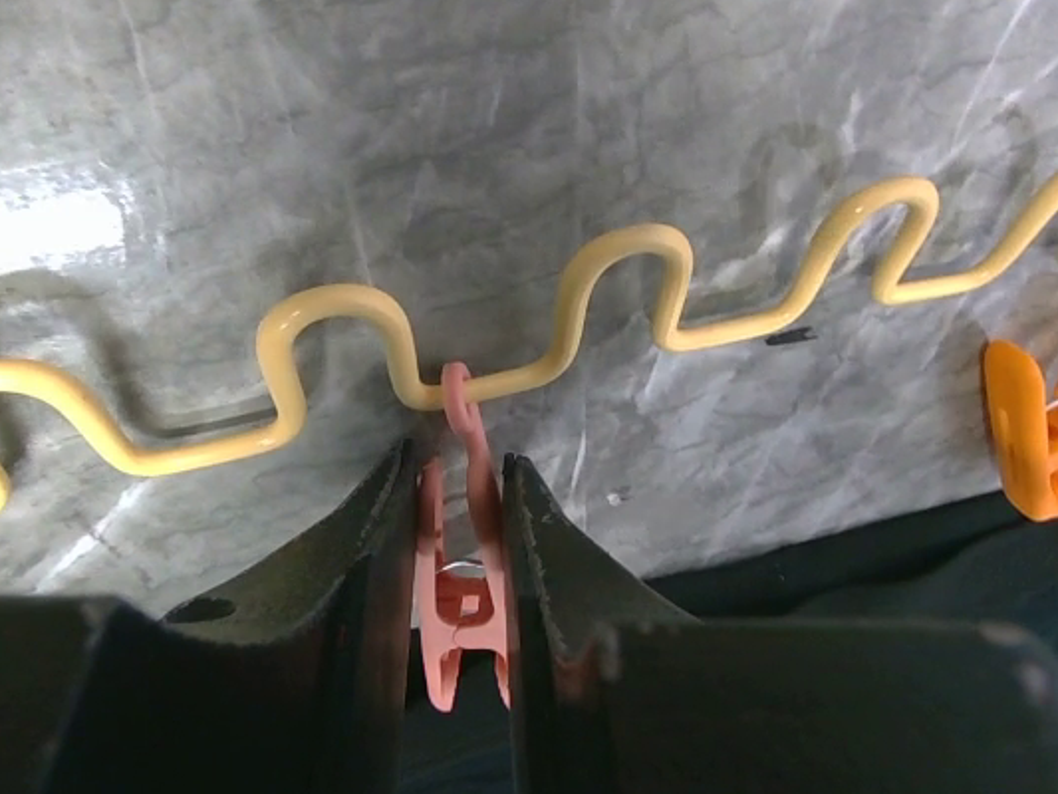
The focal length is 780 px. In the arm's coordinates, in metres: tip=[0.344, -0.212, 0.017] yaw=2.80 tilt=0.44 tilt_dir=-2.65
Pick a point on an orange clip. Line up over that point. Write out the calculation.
Orange clip: pixel (1047, 445)
Spot straight below the gripper: (464, 468)
Offset right in the image ≈ 0.149 m
Offset up in the image ≈ -0.021 m, ignoring height (the point only appears above the landing spot because of the viewpoint)
Image right, in the arm's axes = (cos(yaw), sin(yaw)) = (cos(2.80), sin(2.80)) = (-0.942, 0.335)
Image up, in the arm's axes = (-sin(yaw), cos(yaw)) = (-0.335, -0.942)
Move = offset right × image right + offset up × image up = 0.149 × (-0.942, 0.335) + (-0.021) × (-0.335, -0.942) = (-0.133, 0.070) m
Target = tip + move = (0.344, -0.212) + (-0.133, 0.070) = (0.211, -0.142) m
Distance to move = √((-0.133)² + 0.070²) = 0.150 m
Already lined up (within 0.02 m)? 0.150 ≥ 0.02, so no
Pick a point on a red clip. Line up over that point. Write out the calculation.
Red clip: pixel (461, 608)
Spot straight below the gripper: (464, 468)
Offset right in the image ≈ -0.003 m
Offset up in the image ≈ -0.031 m
Image right, in the arm's axes = (cos(yaw), sin(yaw)) = (cos(2.80), sin(2.80)) = (-0.942, 0.335)
Image up, in the arm's axes = (-sin(yaw), cos(yaw)) = (-0.335, -0.942)
Move = offset right × image right + offset up × image up = -0.003 × (-0.942, 0.335) + (-0.031) × (-0.335, -0.942) = (0.013, 0.028) m
Target = tip + move = (0.344, -0.212) + (0.013, 0.028) = (0.357, -0.184) m
Distance to move = √(0.013² + 0.028²) = 0.031 m
Already lined up (within 0.02 m)? 0.031 ≥ 0.02, so no
